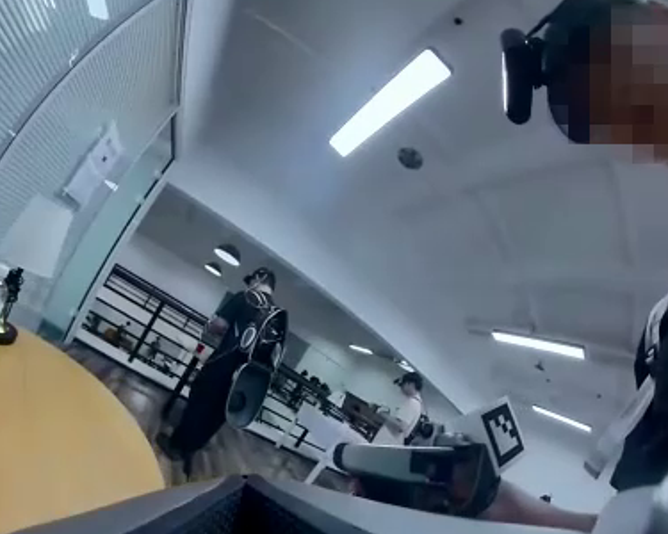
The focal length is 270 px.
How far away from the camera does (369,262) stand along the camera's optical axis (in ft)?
12.72

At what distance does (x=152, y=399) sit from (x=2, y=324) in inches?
90.13

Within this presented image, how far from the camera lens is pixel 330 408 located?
3280mm

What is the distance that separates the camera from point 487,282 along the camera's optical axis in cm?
405.1

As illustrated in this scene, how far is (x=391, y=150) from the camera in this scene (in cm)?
299.3

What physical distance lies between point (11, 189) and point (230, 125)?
9.617ft

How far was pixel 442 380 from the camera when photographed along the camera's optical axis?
13.933 feet

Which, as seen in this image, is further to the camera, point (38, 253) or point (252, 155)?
point (252, 155)

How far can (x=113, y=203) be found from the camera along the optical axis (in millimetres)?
1808

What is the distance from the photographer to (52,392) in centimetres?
32.4

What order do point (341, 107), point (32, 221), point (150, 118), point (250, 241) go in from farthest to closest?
point (250, 241) → point (341, 107) → point (150, 118) → point (32, 221)

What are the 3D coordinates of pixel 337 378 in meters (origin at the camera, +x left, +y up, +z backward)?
(-0.143, -2.019, -4.800)

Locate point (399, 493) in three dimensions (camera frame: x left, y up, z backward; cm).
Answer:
(-8.8, -22.8, -23.1)

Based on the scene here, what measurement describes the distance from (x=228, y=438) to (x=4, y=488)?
2.79 metres

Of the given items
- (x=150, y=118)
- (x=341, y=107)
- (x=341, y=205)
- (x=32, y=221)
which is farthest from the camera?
(x=341, y=205)

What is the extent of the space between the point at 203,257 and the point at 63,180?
3384 millimetres

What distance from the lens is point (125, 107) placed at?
1.22 meters

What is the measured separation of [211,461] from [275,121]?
356.4 centimetres

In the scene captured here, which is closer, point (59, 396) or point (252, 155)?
point (59, 396)

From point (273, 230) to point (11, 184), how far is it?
271.3 centimetres

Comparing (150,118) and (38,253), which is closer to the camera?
(38,253)

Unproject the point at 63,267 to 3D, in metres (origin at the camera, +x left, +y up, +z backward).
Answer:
(1.824, 0.123, -1.291)

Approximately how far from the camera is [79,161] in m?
1.03
